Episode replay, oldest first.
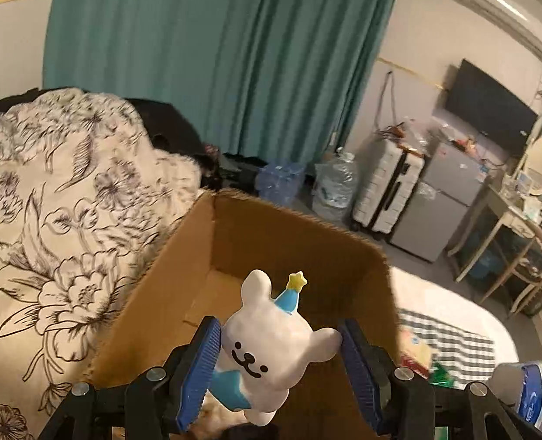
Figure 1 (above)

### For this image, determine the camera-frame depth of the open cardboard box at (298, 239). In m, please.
Roughly 0.317 meters.

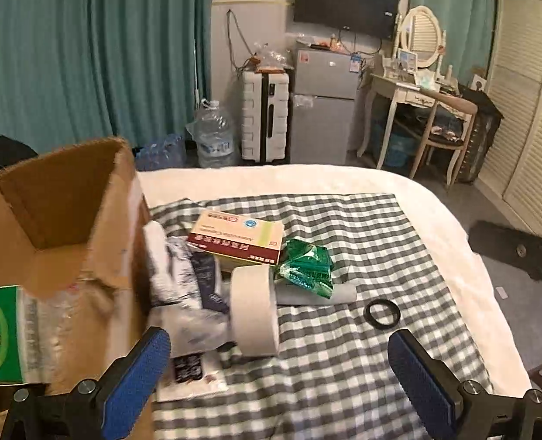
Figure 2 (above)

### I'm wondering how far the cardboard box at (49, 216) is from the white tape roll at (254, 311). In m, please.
Roughly 0.300 meters.

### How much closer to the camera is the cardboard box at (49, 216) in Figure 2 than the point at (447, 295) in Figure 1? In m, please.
0.199 meters.

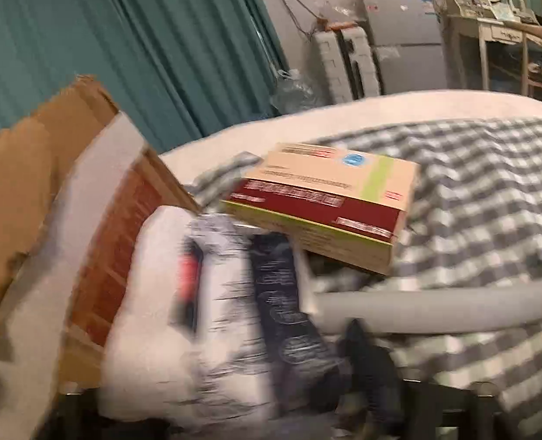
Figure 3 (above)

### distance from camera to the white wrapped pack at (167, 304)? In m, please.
Roughly 0.076 meters.

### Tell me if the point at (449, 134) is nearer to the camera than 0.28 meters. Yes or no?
Yes.

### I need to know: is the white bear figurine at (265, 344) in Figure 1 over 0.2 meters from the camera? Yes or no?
No.

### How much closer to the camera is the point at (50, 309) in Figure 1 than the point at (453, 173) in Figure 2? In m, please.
1.537 meters.

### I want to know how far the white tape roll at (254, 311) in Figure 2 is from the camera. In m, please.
Roughly 0.184 meters.

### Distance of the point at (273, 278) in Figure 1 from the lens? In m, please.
Roughly 0.365 meters.

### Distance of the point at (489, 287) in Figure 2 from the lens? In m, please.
Roughly 0.280 meters.

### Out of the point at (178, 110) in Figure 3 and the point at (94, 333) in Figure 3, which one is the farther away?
The point at (178, 110) in Figure 3.

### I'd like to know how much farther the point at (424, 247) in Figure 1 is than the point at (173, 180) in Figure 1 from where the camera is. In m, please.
Roughly 1.143 meters.

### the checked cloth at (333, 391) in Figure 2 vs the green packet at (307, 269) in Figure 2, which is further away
The green packet.

